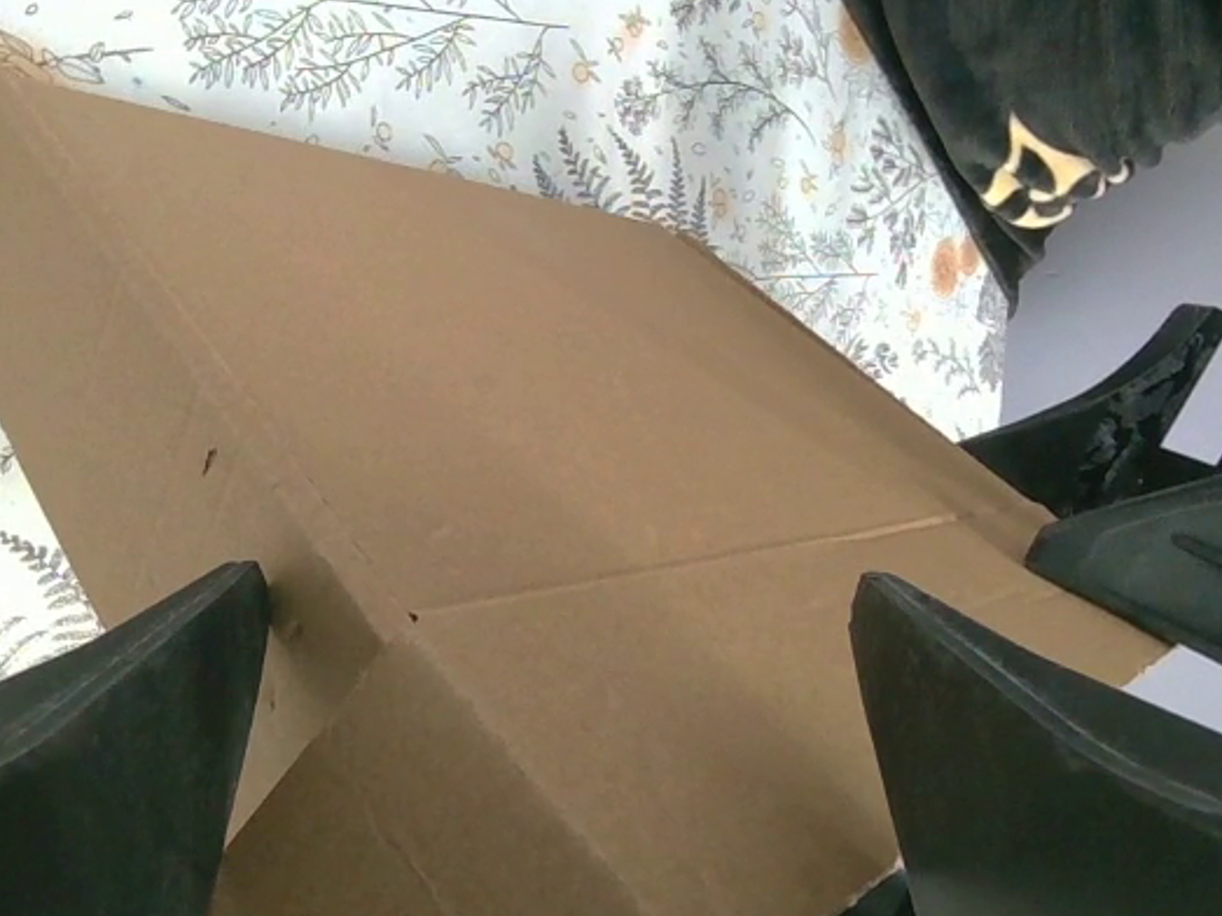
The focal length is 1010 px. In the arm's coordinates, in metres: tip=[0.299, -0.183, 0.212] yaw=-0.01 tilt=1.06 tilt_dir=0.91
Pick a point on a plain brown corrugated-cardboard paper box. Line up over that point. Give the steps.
Plain brown corrugated-cardboard paper box: at (382, 377)
Where the gripper would land: (556, 576)
Offset right in the picture ≈ 0.004 m
Offset up in the picture ≈ 0.029 m
Picture right, in the arm's axes = (cos(yaw), sin(yaw)) = (cos(-0.01), sin(-0.01)) = (1.000, -0.010)
Picture up, in the arm's axes = (-sin(yaw), cos(yaw)) = (0.010, 1.000)
Move = offset right × picture right + offset up × picture up = 0.004 × (1.000, -0.010) + 0.029 × (0.010, 1.000) = (0.004, 0.029) m
New position = tip + move = (0.299, -0.183) + (0.004, 0.029) = (0.303, -0.154) m
Distance to move = √(0.004² + 0.029²) = 0.029 m
Lined up to begin with (within 0.02 m)? 0.029 ≥ 0.02, so no
